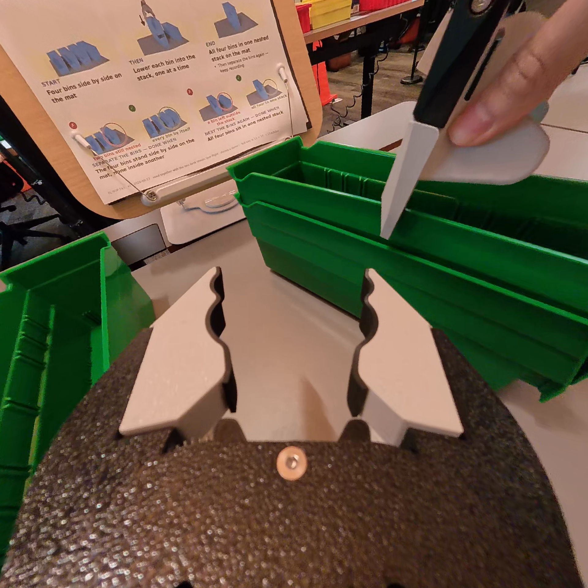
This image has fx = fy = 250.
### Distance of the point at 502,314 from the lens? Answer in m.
0.144

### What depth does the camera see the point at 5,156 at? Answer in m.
1.038

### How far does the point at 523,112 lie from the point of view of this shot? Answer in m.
0.101

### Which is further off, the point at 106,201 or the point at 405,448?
point at 106,201

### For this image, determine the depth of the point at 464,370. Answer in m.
0.075

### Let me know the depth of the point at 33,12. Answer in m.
0.236

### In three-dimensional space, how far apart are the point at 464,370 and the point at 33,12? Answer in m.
0.448

